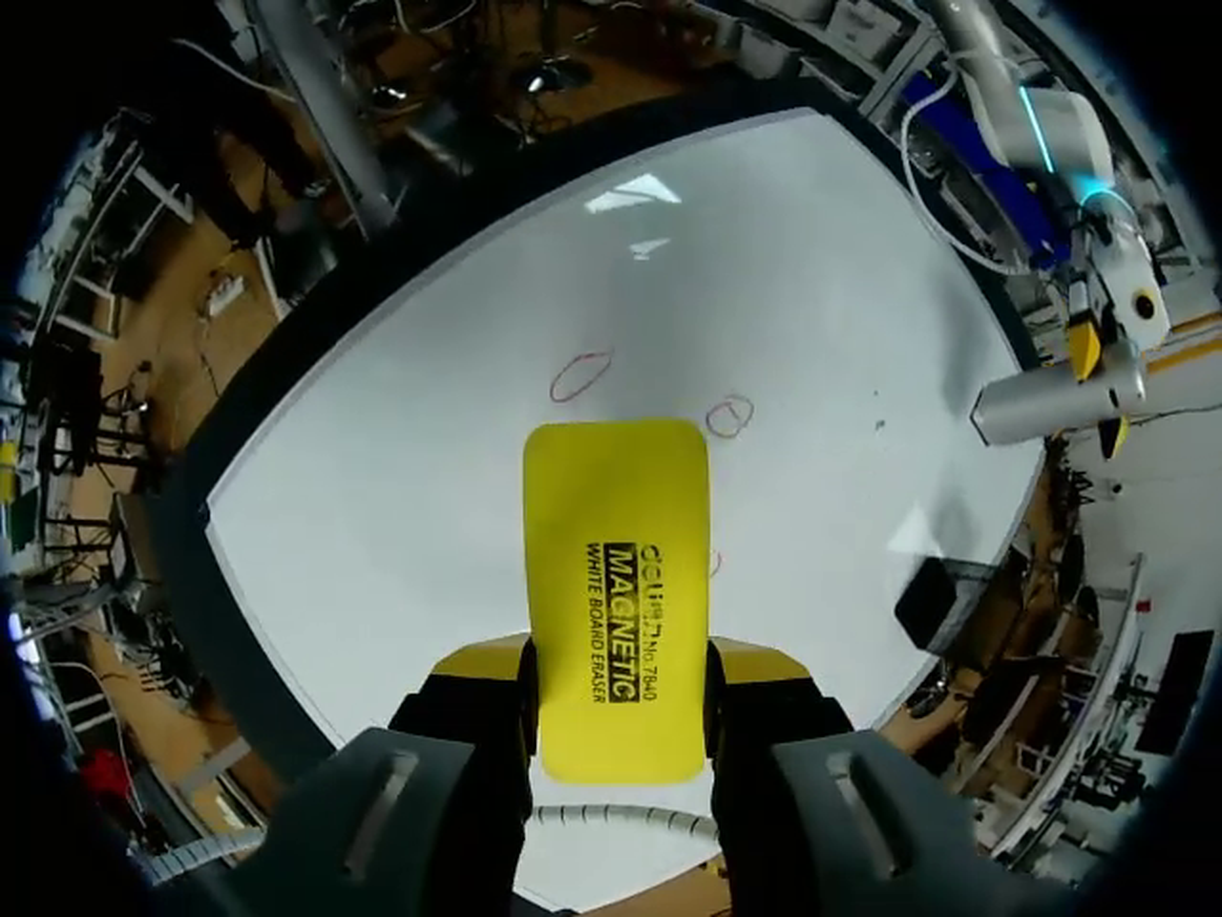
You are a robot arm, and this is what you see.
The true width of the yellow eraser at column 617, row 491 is 4.3 centimeters.
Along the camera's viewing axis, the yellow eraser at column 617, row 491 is 9.4 centimeters out.
